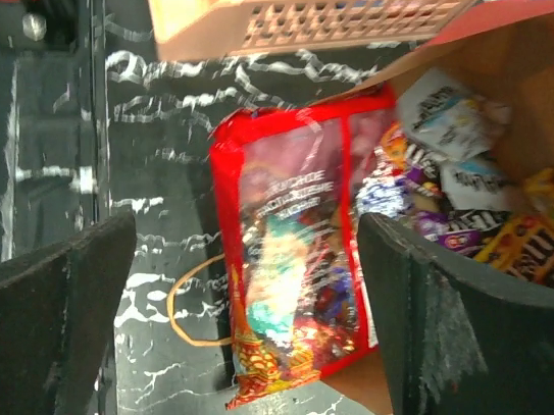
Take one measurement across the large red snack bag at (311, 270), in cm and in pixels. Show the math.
Real size ≈ 19.9 cm
Edge pixels: (301, 109), (319, 378)
Size in pixels = sqrt((319 - 301)^2 + (378 - 109)^2) = 270 px
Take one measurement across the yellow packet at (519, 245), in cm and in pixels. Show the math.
Real size ≈ 5.4 cm
Edge pixels: (501, 229), (547, 271)
Size in pixels = sqrt((547 - 501)^2 + (271 - 229)^2) = 62 px
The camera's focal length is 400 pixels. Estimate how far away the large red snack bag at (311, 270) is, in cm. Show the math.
Depth = focal length * real size / size in pixels = 400 * 19.9 / 270 = 29.5 cm
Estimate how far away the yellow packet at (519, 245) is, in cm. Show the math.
Depth = focal length * real size / size in pixels = 400 * 5.4 / 62 = 34.8 cm
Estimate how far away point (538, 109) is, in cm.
37.8
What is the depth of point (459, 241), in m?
0.374
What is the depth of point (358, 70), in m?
0.433
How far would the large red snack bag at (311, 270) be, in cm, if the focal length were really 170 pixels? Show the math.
Depth = focal length * real size / size in pixels = 170 * 19.9 / 270 = 12.5 cm
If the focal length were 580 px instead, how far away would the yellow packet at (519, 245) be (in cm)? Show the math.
Depth = focal length * real size / size in pixels = 580 * 5.4 / 62 = 50.5 cm
